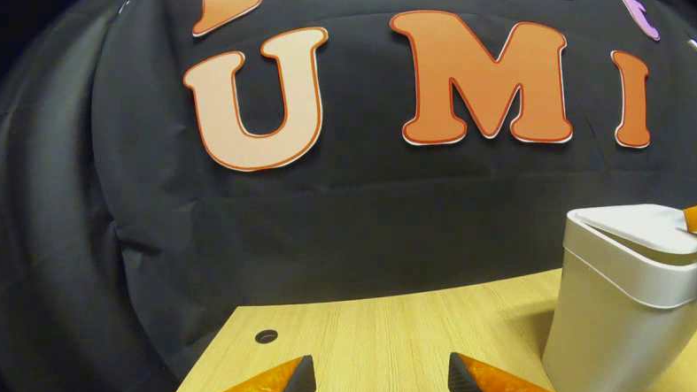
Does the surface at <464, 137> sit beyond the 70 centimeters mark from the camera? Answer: No.
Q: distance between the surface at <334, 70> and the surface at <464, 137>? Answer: Roughly 26 centimeters in a straight line.
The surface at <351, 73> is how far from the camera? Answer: It's 45 centimeters away.
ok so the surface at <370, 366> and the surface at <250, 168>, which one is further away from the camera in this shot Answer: Probably the surface at <250, 168>.
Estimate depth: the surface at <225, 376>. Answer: Its depth is about 39 centimeters.
